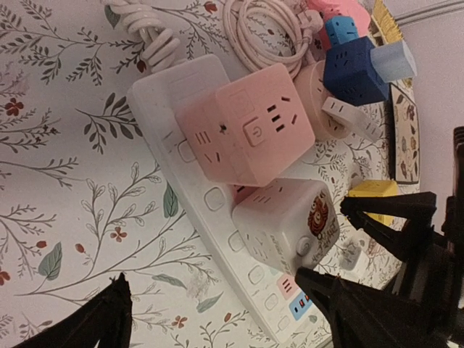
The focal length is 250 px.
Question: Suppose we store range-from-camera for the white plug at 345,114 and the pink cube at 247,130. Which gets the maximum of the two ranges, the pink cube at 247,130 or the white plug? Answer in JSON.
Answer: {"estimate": "the white plug"}

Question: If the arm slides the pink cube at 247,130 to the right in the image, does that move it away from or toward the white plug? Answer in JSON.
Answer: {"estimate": "toward"}

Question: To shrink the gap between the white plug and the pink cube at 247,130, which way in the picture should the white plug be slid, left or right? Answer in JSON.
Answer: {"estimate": "left"}

